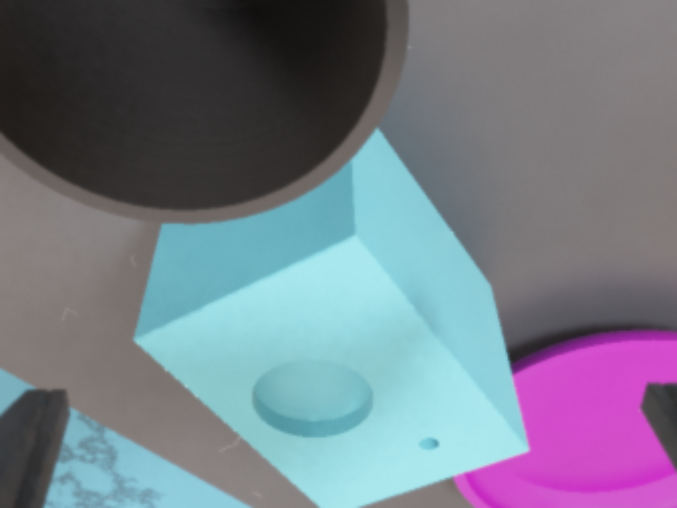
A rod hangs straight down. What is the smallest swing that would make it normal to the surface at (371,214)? About 90°
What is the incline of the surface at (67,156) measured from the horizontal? About 90°
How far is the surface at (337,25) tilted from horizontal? About 88°
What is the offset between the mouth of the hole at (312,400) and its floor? About 0.6 cm
